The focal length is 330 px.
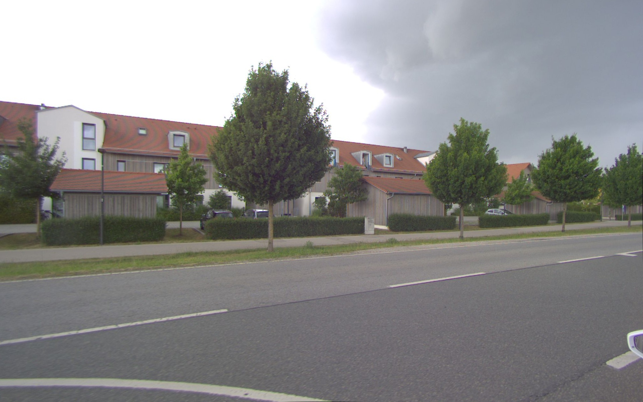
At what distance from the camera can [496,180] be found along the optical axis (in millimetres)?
18053

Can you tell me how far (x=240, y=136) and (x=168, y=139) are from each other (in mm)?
23358

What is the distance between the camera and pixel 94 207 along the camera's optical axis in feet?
55.1

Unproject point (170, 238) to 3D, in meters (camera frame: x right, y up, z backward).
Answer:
(-7.75, -1.72, -16.65)

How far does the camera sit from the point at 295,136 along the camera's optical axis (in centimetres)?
1217

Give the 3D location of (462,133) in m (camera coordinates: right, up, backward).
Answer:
(7.92, 3.82, -18.81)

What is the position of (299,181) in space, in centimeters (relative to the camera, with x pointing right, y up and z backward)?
(-99, 84, -1307)

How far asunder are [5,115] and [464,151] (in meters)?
36.0

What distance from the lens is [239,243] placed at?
15.7 m

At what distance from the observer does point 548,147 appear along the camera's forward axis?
26.3m

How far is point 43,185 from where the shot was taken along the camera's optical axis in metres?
17.4

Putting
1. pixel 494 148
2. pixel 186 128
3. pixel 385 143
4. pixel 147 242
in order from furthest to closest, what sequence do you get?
pixel 385 143, pixel 186 128, pixel 494 148, pixel 147 242

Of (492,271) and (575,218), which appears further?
(575,218)

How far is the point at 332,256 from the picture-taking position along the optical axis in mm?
9301

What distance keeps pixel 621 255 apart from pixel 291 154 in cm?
1087

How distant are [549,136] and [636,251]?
18079mm

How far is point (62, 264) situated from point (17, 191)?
1071cm

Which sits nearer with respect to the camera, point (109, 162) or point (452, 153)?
point (452, 153)

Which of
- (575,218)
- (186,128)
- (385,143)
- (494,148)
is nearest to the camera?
(494,148)

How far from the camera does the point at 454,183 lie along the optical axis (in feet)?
60.0

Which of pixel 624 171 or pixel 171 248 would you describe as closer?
pixel 171 248

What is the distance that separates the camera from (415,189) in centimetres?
2627

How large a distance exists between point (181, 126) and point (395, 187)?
2395cm
